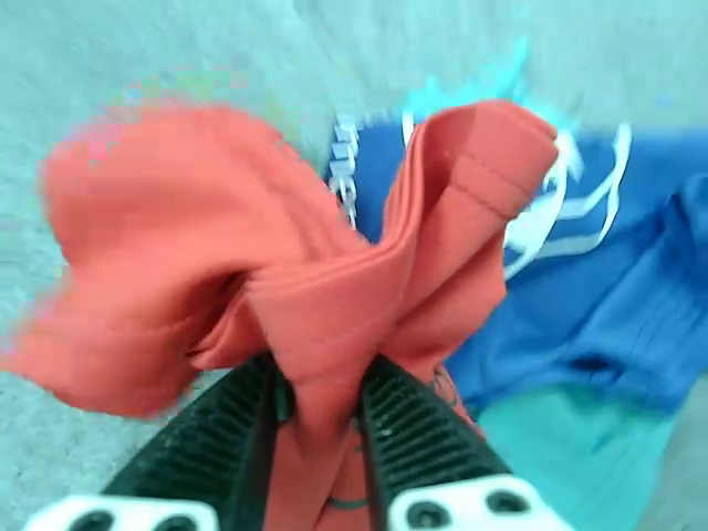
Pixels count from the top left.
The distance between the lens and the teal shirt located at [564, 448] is 23.4 cm.
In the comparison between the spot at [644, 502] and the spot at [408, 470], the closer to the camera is the spot at [408, 470].
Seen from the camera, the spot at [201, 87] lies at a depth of 26.5 cm.
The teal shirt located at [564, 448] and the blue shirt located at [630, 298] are 7.6 cm apart.
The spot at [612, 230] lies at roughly 25.2 cm from the camera.
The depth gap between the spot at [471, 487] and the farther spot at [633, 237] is 17.6 cm.
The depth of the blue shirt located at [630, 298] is 23.1 cm.
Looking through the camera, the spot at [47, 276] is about 25.8 cm away.
